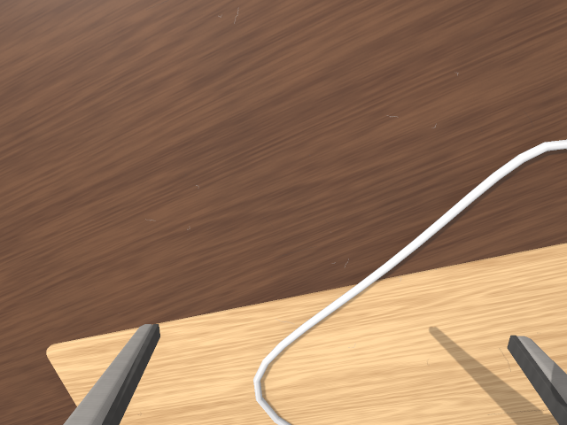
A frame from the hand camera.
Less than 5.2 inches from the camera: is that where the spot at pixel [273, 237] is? No
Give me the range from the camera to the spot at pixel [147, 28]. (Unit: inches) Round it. 9
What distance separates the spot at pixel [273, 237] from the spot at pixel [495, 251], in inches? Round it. 6
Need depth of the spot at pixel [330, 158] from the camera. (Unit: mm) 246
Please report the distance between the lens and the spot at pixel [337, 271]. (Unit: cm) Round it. 28
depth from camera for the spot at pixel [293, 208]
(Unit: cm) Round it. 26
